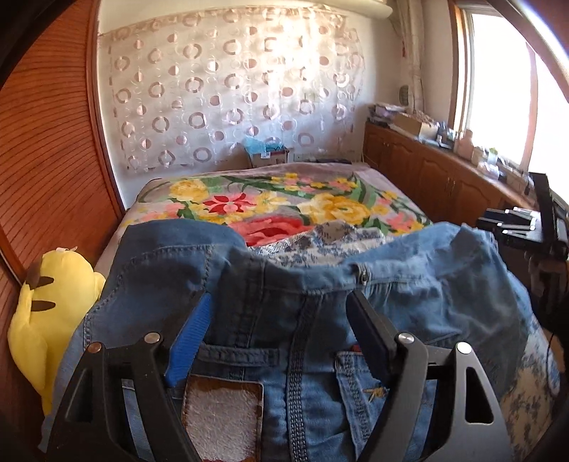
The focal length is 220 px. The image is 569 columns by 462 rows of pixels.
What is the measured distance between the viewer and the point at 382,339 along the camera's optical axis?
0.067 m

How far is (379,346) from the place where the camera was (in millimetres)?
67

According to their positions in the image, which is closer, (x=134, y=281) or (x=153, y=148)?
(x=134, y=281)

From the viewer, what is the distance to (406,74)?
4.346 ft

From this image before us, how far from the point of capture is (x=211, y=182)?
104.0 centimetres

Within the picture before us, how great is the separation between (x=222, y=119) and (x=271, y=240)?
1.323 metres

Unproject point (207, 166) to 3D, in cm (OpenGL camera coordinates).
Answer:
(-60.7, 60.8, -171.0)

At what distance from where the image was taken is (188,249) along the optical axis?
193 mm

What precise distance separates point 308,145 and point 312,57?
0.802 m

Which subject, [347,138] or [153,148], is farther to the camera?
[347,138]

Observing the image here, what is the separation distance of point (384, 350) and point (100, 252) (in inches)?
39.06

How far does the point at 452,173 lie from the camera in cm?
104.0

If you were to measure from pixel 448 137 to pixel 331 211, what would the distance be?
131.7 cm

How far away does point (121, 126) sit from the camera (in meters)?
1.276

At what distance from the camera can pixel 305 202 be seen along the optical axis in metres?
0.915

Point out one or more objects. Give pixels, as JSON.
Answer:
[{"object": "yellow plush toy", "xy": [46, 320]}, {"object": "wooden wardrobe", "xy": [46, 160]}]

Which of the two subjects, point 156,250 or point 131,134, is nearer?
point 156,250

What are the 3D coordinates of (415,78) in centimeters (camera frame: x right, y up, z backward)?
(117.1, 138.1, -122.7)
